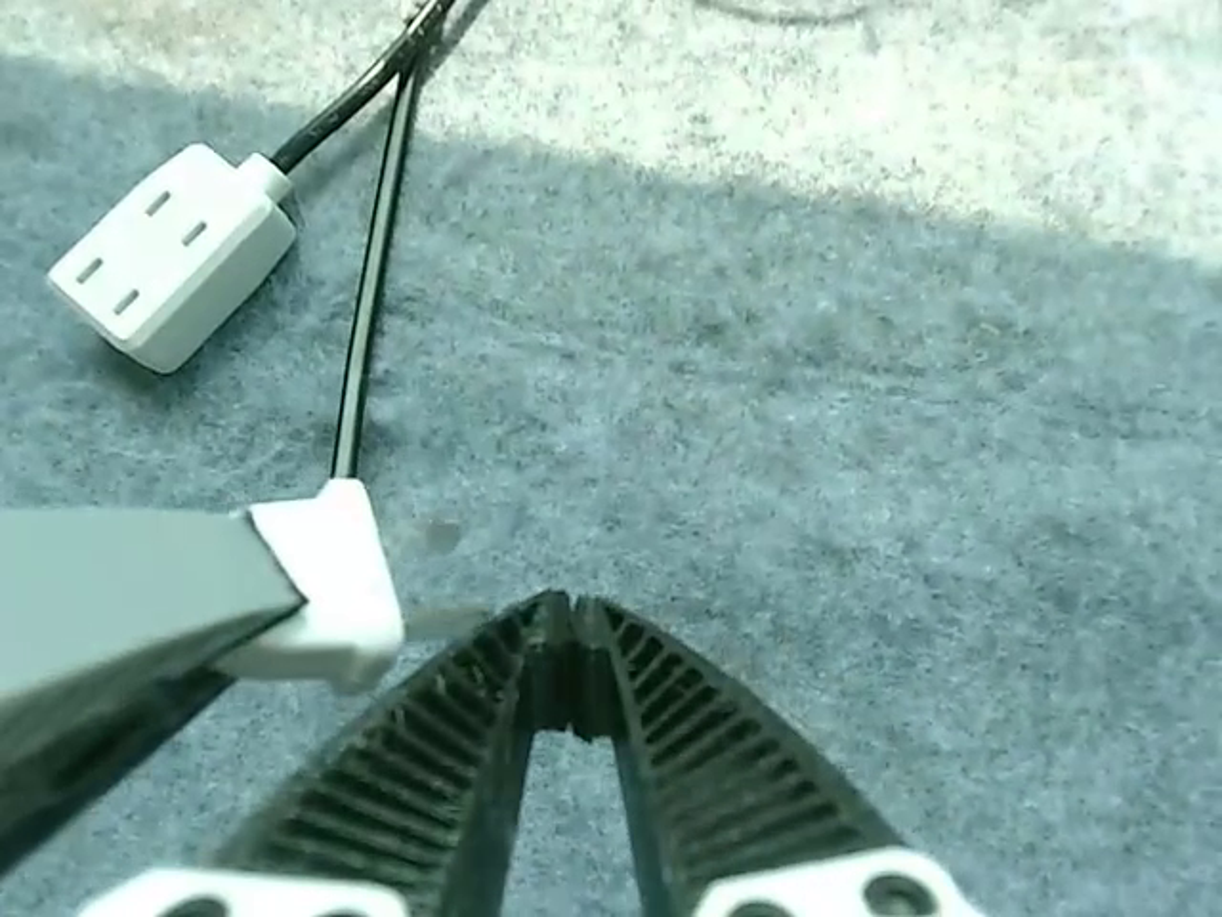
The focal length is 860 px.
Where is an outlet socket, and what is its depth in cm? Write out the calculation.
Location: (172, 247)
Endpoints: (100, 332), (268, 163)
Size in pixels = √((268 - 100)² + (332 - 163)²) = 238 px
True size ≈ 5.6 cm
Distance from the camera = focal length × true size / size in pixels = 860 × 5.6 / 238 = 20.2 cm
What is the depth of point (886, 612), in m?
0.19
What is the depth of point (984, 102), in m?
0.23
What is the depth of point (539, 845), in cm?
18.7
